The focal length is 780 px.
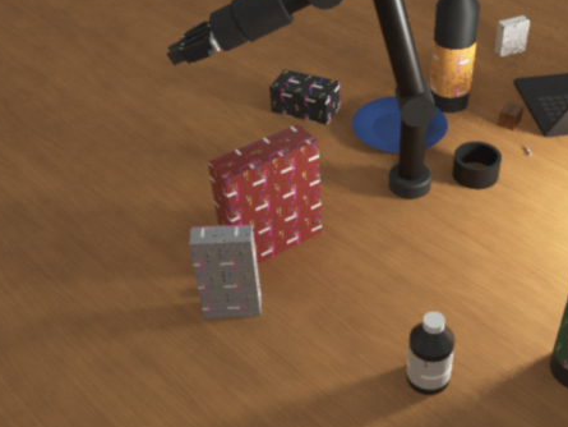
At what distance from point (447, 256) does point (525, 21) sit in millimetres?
732

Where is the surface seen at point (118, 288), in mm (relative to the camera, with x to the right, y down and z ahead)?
(-286, 129, 1365)

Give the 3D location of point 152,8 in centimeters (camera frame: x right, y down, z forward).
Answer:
(-34.8, -54.4, 211.4)

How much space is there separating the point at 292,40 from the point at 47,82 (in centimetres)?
59.3

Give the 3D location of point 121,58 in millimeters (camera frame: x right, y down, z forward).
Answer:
(-392, -376, 1933)

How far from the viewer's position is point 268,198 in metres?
1.307

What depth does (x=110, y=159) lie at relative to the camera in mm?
1637

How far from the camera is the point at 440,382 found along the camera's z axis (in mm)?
1144

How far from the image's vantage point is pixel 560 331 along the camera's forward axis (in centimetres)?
111.8

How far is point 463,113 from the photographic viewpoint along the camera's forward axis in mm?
1687

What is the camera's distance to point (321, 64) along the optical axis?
6.114 ft

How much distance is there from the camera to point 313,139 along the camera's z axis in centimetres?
129.5

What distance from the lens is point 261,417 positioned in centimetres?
115.3

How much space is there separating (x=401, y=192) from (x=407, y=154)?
8.2 centimetres

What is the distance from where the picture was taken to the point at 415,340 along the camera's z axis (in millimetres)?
1110
